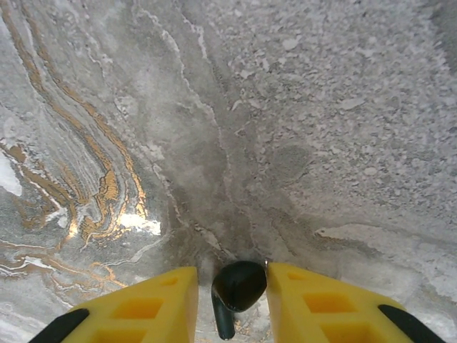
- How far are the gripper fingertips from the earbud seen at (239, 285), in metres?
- 0.008 metres.
